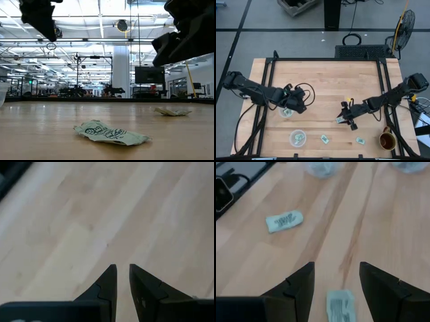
- the surface at (400, 282) distance from viewpoint (millimeters): 71
- nearer the camera, the sachet at (338, 305) or the surface at (307, 200): sachet at (338, 305)
- the surface at (220, 262) depth value (millimeters): 197
- the surface at (335, 218) depth (millimeters): 244
- line length the surface at (366, 255) to the sachet at (338, 305) (millimeters): 81
